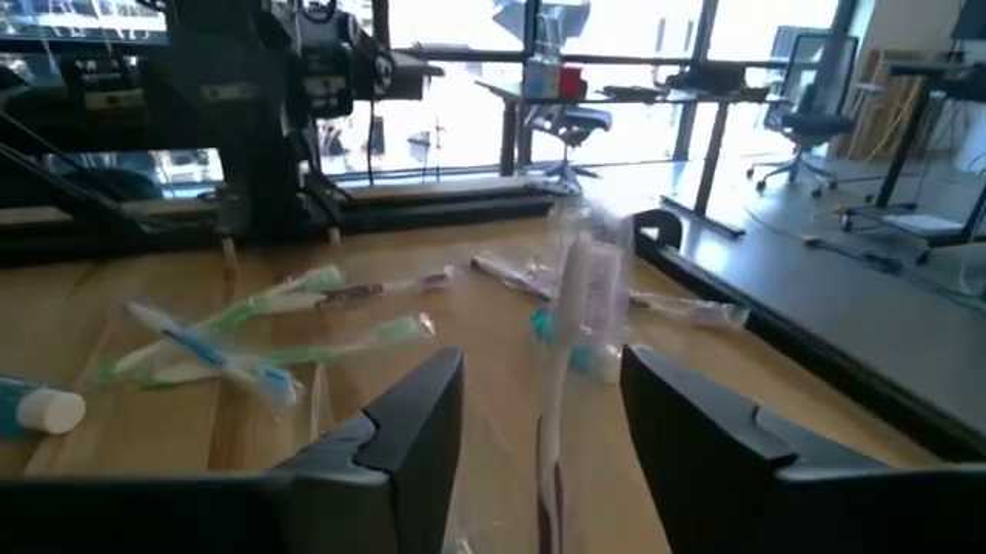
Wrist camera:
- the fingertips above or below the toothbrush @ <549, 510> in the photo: above
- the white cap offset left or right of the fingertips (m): 0.267 left
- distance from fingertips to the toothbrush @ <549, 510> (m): 0.179
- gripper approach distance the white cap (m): 0.139
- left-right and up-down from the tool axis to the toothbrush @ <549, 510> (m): 0.013 right, then 0.147 down
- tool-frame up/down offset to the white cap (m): 0.112 down
